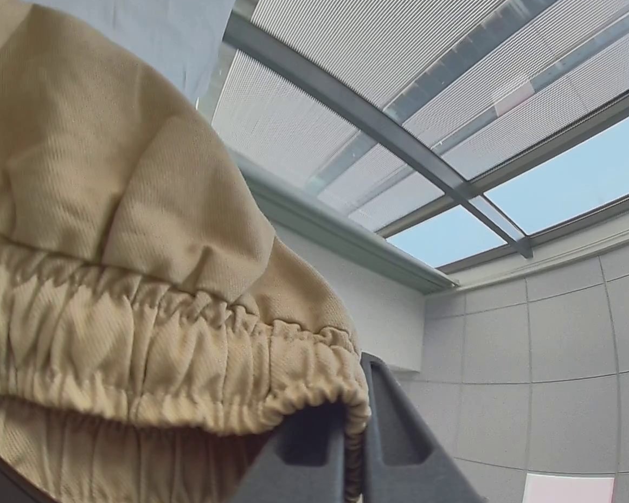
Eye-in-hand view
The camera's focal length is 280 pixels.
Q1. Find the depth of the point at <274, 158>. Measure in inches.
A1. 68.4 in

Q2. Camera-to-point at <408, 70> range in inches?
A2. 42.9 in

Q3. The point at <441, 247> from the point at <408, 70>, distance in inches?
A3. 66.7 in

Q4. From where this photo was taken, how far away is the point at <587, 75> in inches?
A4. 29.7 in

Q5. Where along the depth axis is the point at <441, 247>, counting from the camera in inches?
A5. 94.1 in

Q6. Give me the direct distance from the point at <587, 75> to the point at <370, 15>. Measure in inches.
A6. 41.5 in

